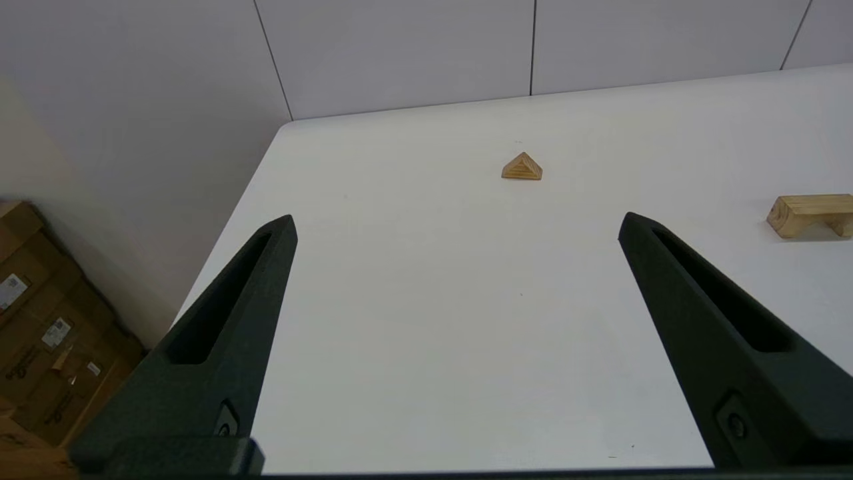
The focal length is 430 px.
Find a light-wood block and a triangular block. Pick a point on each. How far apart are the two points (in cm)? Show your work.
Light-wood block: at (798, 211), depth ≈ 38.7 cm
Triangular block: at (522, 169), depth ≈ 51.8 cm
Offset in the image plane ≈ 23.2 cm
Depth offset = 51.8 − 38.7 = 13.1 cm
Total distance = √(offset in the image plane² + depth offset²) = √(23.2² + 13.1²) = 26.6 cm
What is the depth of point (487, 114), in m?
0.67
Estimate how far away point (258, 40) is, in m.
0.64
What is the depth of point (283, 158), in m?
0.62
